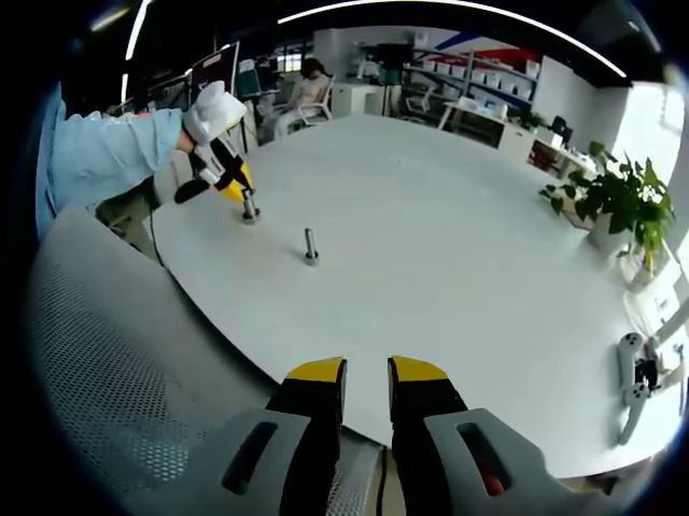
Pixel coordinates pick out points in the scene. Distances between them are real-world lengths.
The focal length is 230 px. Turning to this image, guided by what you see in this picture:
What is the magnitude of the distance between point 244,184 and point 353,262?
24.4 centimetres

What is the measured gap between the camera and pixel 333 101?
3092 millimetres

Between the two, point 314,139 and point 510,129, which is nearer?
point 314,139

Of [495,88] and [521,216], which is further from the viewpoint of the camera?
[495,88]

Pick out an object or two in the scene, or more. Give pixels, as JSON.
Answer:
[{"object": "leafy green plant", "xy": [614, 202]}, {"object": "pale blue sleeve", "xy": [107, 156]}]

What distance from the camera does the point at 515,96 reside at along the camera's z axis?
9.237 feet

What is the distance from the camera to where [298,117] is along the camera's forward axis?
204.7 centimetres

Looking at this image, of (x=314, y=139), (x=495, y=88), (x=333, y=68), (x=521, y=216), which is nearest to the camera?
(x=521, y=216)

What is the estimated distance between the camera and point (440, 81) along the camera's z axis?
3684mm

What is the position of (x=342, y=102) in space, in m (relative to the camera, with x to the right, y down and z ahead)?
(-0.257, -2.476, 3.016)

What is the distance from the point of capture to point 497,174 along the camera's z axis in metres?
0.636

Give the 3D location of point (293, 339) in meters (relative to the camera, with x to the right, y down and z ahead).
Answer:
(-0.077, 0.096, 0.250)

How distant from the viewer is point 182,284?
0.291 meters

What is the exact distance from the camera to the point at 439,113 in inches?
156.67

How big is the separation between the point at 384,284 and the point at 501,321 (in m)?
0.179

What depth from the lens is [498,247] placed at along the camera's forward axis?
1.233 ft

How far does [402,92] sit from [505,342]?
506.3 centimetres

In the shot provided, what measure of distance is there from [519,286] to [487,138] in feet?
15.058
